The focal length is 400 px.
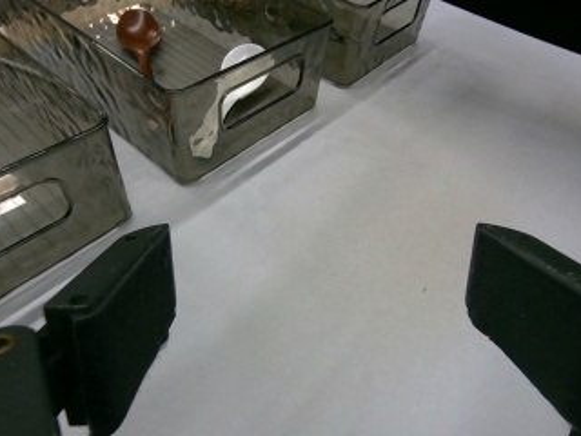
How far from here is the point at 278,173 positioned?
0.294 meters

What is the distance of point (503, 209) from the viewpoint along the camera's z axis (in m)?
0.294

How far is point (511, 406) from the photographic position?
0.668ft

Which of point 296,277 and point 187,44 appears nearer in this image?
point 296,277

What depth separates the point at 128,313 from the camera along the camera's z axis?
74 mm

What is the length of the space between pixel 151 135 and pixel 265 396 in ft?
0.584

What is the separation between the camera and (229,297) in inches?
8.94

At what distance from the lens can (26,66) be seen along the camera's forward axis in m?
0.241

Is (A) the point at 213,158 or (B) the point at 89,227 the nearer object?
(B) the point at 89,227

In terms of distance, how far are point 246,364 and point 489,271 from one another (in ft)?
0.486

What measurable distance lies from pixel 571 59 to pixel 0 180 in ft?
1.866

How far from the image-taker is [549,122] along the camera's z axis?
0.372 m

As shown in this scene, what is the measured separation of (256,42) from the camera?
0.360 metres

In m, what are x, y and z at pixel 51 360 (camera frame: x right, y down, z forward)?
(-0.038, 0.023, 0.063)

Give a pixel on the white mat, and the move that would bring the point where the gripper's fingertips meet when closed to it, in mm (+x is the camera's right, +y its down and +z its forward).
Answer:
[378,208], offset (53, -15, 169)

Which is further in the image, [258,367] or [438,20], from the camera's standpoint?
[438,20]

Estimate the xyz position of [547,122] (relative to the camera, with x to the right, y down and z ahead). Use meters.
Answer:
(0.244, -0.091, 0.372)

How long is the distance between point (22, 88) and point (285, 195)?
7.81 inches
